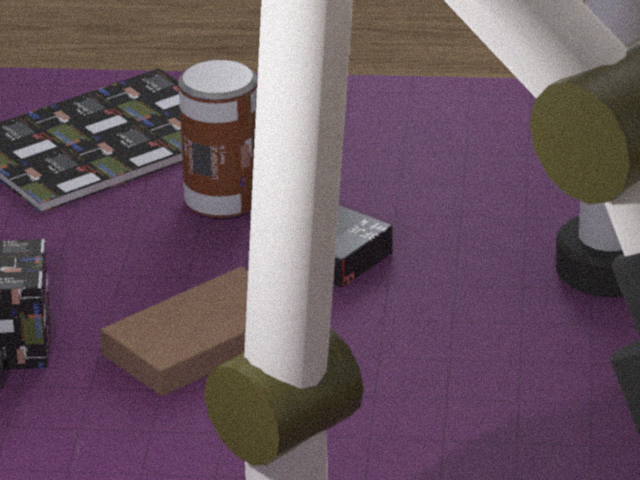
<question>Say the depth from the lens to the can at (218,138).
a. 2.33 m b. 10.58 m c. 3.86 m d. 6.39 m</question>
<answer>a.</answer>
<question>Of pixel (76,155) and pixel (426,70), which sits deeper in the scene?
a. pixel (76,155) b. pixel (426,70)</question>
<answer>b.</answer>
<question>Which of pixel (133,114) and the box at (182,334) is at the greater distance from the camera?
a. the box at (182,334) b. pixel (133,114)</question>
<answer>b.</answer>
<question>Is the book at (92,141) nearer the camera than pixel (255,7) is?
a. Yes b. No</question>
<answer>a.</answer>
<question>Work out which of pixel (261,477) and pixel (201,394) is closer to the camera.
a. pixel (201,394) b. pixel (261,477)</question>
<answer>b.</answer>
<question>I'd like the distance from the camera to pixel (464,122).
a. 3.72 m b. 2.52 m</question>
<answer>b.</answer>
